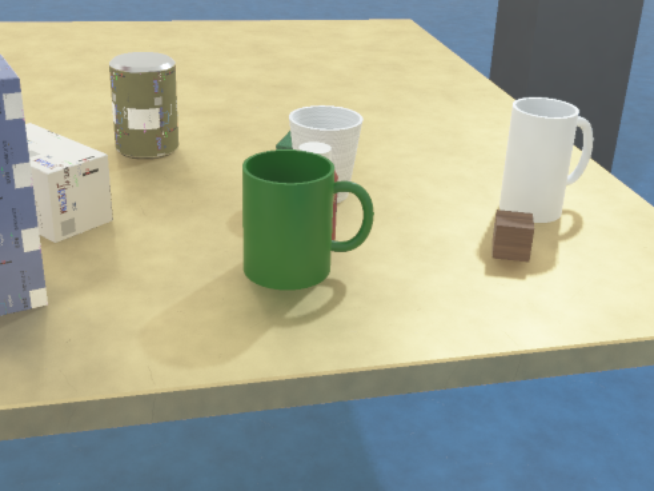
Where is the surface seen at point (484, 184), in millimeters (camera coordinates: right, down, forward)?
(180, -69, 965)

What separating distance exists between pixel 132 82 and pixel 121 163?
0.315 ft

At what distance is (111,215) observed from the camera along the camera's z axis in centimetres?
84.6

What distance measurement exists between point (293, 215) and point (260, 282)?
0.244ft

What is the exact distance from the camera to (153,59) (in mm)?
975

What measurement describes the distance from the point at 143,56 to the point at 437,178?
0.369 meters

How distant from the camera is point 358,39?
1.544 metres

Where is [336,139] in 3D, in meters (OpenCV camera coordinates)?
(0.010, -0.108, 0.860)

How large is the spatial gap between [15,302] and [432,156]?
1.754ft

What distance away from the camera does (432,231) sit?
85.4 centimetres

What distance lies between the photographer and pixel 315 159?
2.492 feet

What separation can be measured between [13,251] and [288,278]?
8.76 inches

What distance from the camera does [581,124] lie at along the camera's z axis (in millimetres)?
880

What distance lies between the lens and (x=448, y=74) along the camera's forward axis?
136.4cm

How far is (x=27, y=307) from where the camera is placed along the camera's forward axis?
701 mm

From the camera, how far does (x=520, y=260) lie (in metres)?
0.804

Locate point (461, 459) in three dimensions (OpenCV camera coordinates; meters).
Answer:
(0.248, 0.393, 1.570)
